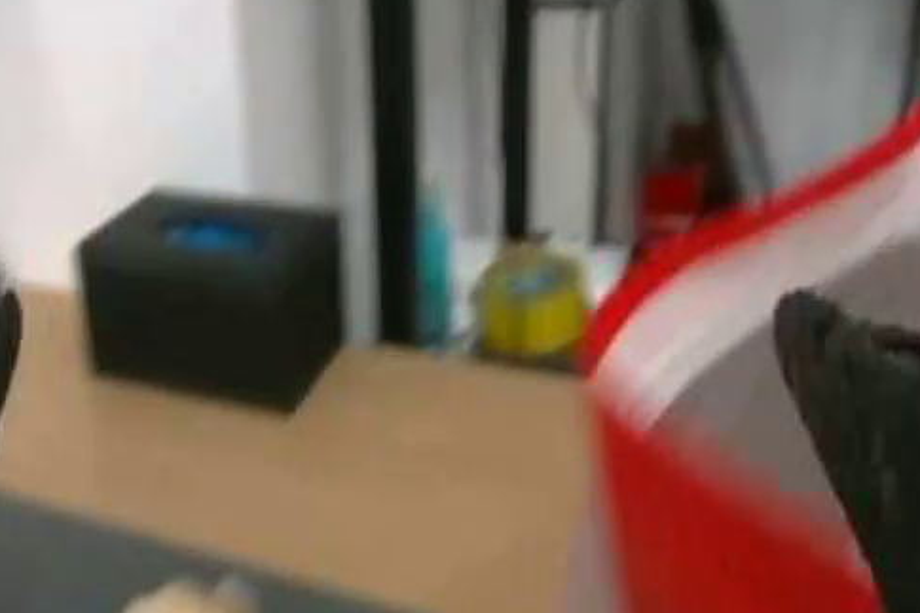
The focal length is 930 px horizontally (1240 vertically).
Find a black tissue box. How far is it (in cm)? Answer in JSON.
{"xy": [213, 293], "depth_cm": 73.8}
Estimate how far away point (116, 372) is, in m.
0.807
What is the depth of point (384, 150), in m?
0.925
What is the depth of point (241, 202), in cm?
84.7
